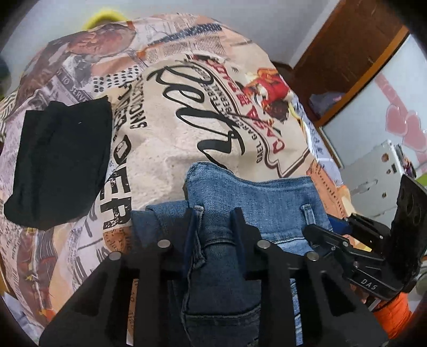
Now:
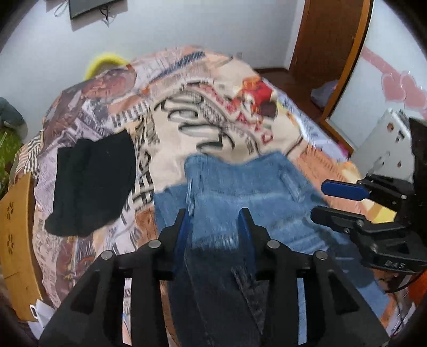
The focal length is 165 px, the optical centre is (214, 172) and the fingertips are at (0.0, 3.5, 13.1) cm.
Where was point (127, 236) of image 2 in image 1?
[93, 251]
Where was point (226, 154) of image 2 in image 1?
[233, 160]
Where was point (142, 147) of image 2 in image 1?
[122, 127]
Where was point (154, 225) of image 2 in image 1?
[129, 249]
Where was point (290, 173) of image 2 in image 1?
[315, 209]
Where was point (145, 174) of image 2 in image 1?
[120, 171]
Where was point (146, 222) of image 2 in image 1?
[117, 244]
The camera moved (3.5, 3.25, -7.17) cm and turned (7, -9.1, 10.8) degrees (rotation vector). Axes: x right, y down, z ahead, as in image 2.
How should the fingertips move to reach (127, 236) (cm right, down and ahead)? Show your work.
Match in image 1: (93, 251)
Lens distortion: too large to triangulate
Estimated depth ~ 20.9 cm
Right of the camera ~ -13.0 cm
Down from the camera ~ 9.6 cm
Offset = (right, down, depth) - fingertips = (-13.0, 9.6, 20.9) - (0.0, 3.5, 13.1) = (-13.0, 6.1, 7.8) cm
If I closed now, would that point be between the fingertips? no
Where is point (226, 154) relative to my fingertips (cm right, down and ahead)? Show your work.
Match in image 1: (233, 160)
Lens distortion: small
Corrected for the turn = (233, 160) rotated by (-7, 9.1, -10.8) degrees = (259, 174)
Shift in x = 259 - 226 = 33 px
Pixels from centre = 259 - 214 = 45 px
Depth = (focal length * move right - pixels from centre * move ahead) / shift = (165 * 3.5 - 45 * (-7.17)) / 33 = (577.5 - (-322.65)) / 33 = 900.15 / 33 = 27.3 cm
Right of the camera = (x - centre x) * depth / focal length = (226 - 214) * 27.3 / 165 = 2.0 cm
Down from the camera = (y - centre y) * depth / focal length = (154 - 172) * 27.3 / 165 = -3.0 cm
Offset = (right, down, depth) - fingertips = (2.0, -3.0, 27.3) - (0.0, 3.5, 13.1) = (2.0, -6.5, 14.2) cm
If I closed now, would that point be between the fingertips? no
